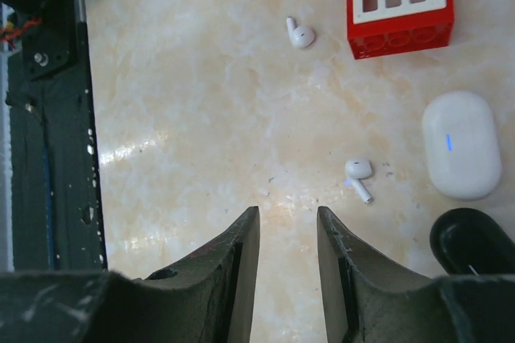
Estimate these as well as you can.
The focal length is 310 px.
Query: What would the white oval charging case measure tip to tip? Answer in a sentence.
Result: End to end, the white oval charging case spans about 2.6 inches.
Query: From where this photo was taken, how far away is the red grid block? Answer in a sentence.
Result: The distance from the camera to the red grid block is 7.7 inches.
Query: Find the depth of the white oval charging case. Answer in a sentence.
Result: Seen from the camera, the white oval charging case lies at a depth of 7.1 inches.
